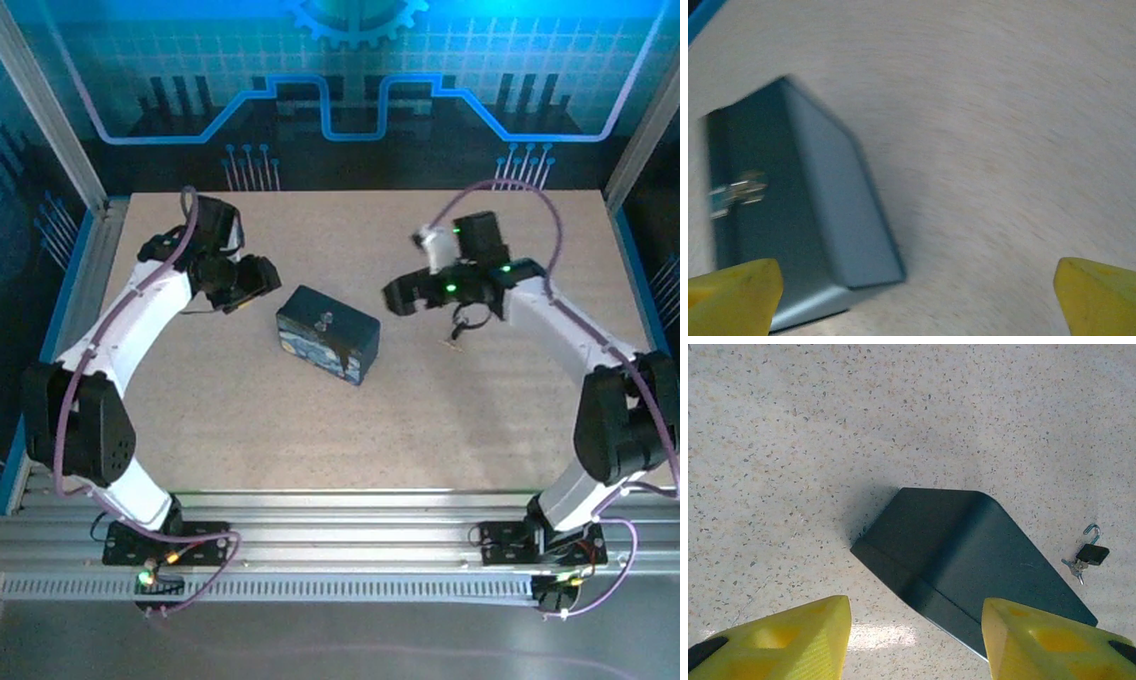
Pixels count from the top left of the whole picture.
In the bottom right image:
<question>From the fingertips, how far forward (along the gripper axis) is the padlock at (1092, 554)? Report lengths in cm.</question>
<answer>That'd be 25.0 cm.</answer>
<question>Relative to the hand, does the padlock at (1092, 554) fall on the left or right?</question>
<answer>Right.</answer>
